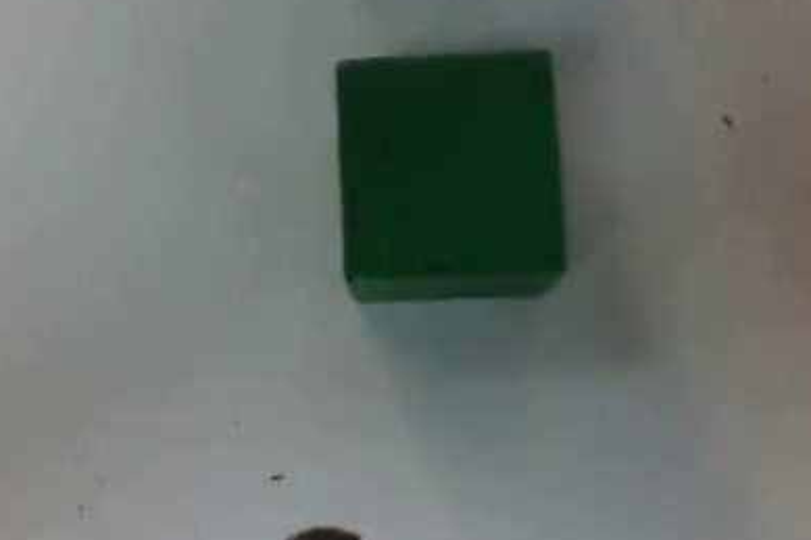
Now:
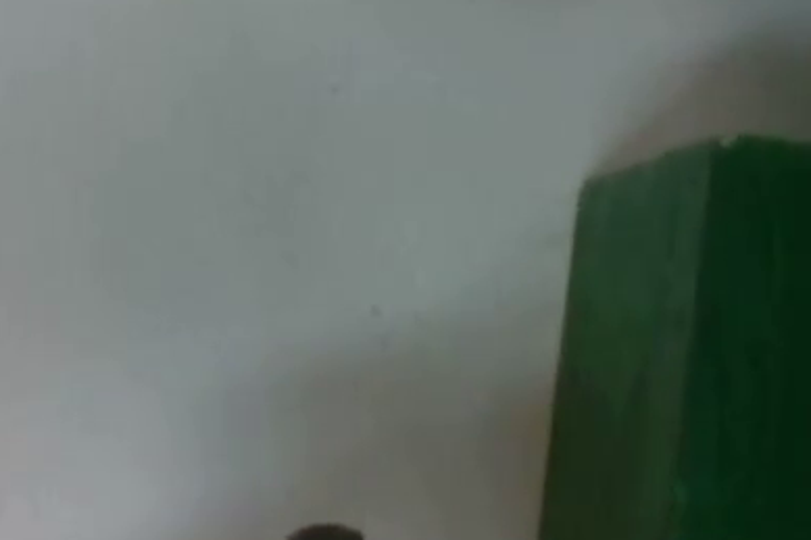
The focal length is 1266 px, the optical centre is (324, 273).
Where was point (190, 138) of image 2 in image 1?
[198, 125]
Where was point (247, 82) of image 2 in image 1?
[216, 100]
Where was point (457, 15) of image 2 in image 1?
[293, 62]
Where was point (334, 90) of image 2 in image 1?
[250, 98]
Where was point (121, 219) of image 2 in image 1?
[176, 159]
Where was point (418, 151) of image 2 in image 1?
[286, 115]
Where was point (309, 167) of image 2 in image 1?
[245, 128]
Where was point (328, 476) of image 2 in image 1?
[270, 244]
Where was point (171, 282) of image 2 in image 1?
[198, 180]
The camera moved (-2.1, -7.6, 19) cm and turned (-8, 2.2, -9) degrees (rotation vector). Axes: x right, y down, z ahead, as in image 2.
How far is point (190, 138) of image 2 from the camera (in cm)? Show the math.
In image 1: (198, 125)
Lens distortion: small
Without the rotation = (198, 125) rotated by (8, -2.2, 9) degrees = (184, -81)
Disparity in y = -81 − 138 = -219 px
Pixels from centre = -81 − 273 = -354 px
Depth = (focal length × move down − pixels from centre × move ahead) ÷ disparity = (1266 × (-7.6) − (-354) × 19) ÷ (-219) = (-9621.6 − (-6726)) ÷ (-219) = -2895.6 ÷ (-219) = 13.2 cm
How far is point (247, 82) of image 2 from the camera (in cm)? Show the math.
In image 1: (216, 100)
Lens distortion: small
Without the rotation = (216, 100) rotated by (8, -2.2, 9) degrees = (207, -104)
Disparity in y = -104 − 82 = -186 px
Pixels from centre = -104 − 273 = -377 px
Depth = (focal length × move down − pixels from centre × move ahead) ÷ disparity = (1266 × (-7.6) − (-377) × 19) ÷ (-186) = (-9621.6 − (-7163)) ÷ (-186) = -2458.6 ÷ (-186) = 13.2 cm
